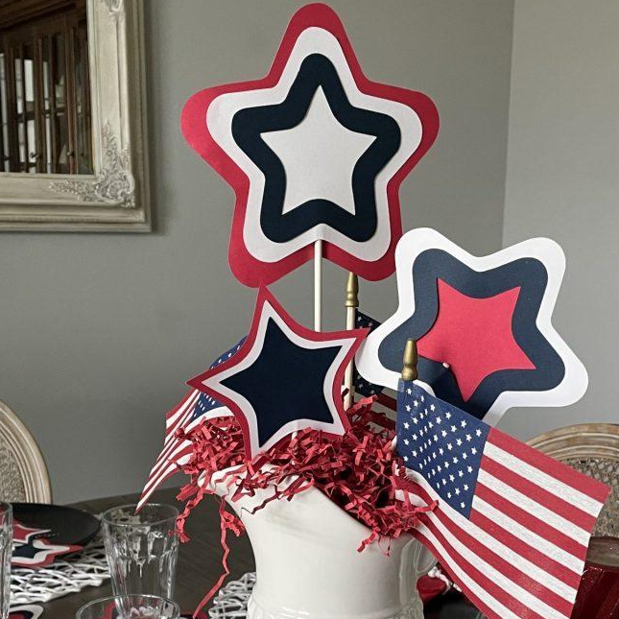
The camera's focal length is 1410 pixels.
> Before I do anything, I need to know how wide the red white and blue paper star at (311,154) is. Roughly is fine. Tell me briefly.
I'd estimate 153 mm.
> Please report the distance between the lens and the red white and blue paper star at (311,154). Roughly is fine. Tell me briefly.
Somewhere near 842 mm.
